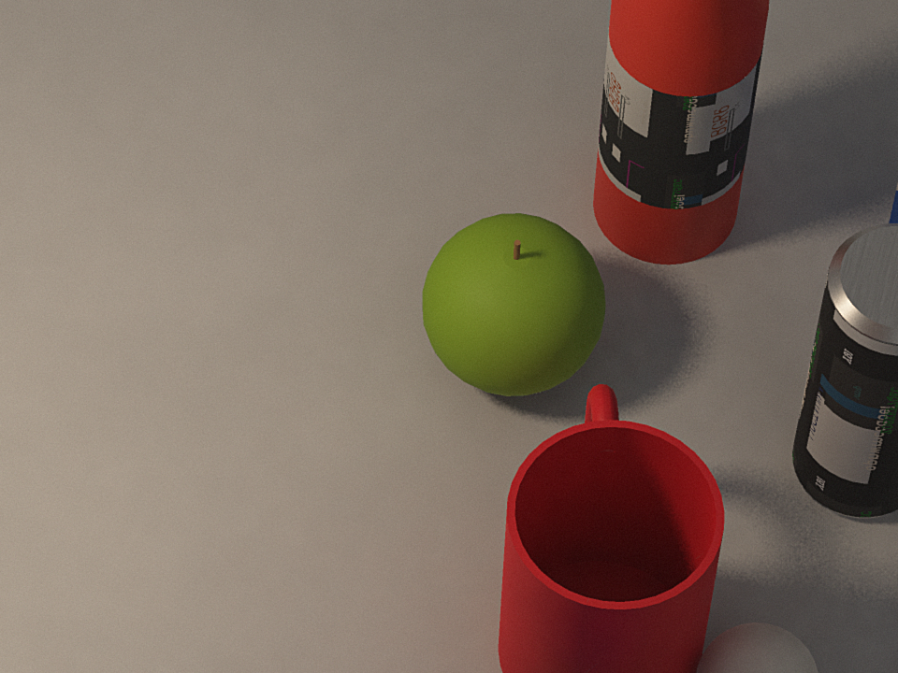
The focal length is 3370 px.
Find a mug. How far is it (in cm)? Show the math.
Location: (609, 545)
Endpoints: (506, 525), (721, 539)
Apparent size = sqrt((721 - 506)^2 + (539 - 525)^2) = 215 px
Physical size: about 7.6 cm
Distance from the camera = focal length * physical size / apparent size = 3370 * 7.6 / 215 = 119.1 cm
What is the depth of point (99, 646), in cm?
128.3
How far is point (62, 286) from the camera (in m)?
1.371
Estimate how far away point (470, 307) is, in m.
1.299
